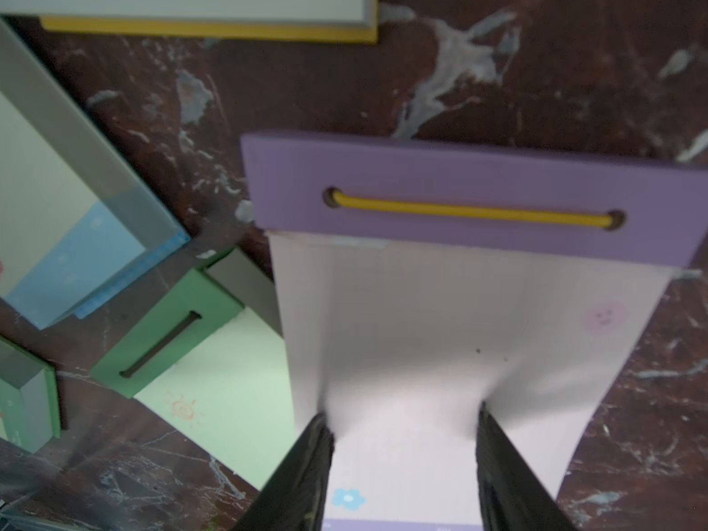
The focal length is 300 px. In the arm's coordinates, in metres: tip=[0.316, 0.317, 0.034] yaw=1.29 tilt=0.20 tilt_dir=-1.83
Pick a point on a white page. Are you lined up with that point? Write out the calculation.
White page: pixel (394, 310)
Spot straight below the gripper: (403, 423)
Offset right in the picture ≈ -0.003 m
Offset up in the picture ≈ 0.039 m
Picture right, in the arm's axes = (cos(yaw), sin(yaw)) = (cos(1.29), sin(1.29)) = (0.277, 0.961)
Picture up, in the arm's axes = (-sin(yaw), cos(yaw)) = (-0.961, 0.277)
Move = offset right · picture right + offset up · picture up = -0.003 · (0.277, 0.961) + 0.039 · (-0.961, 0.277) = (-0.038, 0.008) m
Target = tip + move = (0.316, 0.317) + (-0.038, 0.008) = (0.278, 0.325) m
Length of the move = √((-0.038)² + 0.008²) = 0.039 m
Lined up (within 0.02 m)? 0.039 ≥ 0.02, so no
